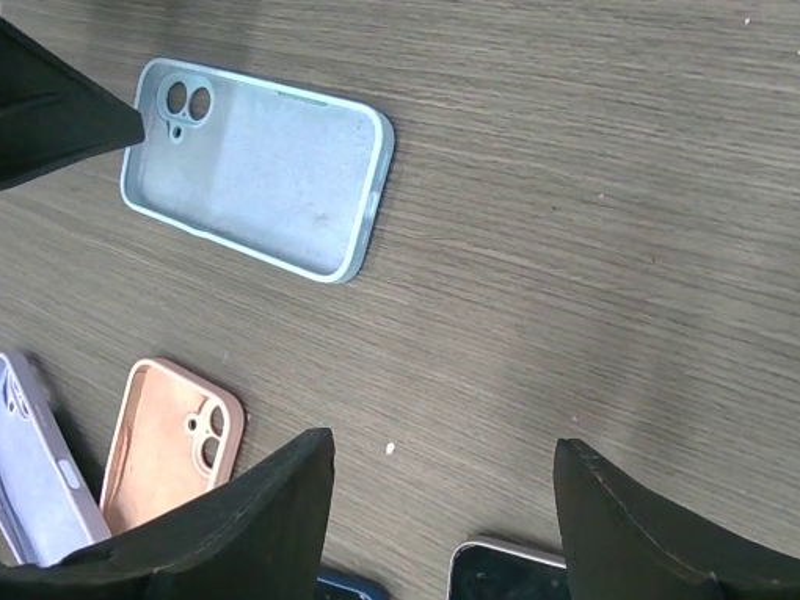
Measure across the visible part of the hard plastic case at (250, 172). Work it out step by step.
Actual span ≈ 7.7 cm
Endpoints: (230, 246), (274, 84)
Span in the image = √((274 − 230)² + (246 − 84)²) = 168 px
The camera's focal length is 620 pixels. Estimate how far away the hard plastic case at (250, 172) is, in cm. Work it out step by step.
Distance from the camera = focal length × actual span / span in the image = 620 × 7.7 / 168 = 28.4 cm
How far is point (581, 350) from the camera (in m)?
0.228
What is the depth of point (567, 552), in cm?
13.1
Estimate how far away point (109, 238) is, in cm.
33.6
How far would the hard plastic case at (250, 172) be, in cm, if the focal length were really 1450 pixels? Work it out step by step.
Distance from the camera = focal length × actual span / span in the image = 1450 × 7.7 / 168 = 66.5 cm
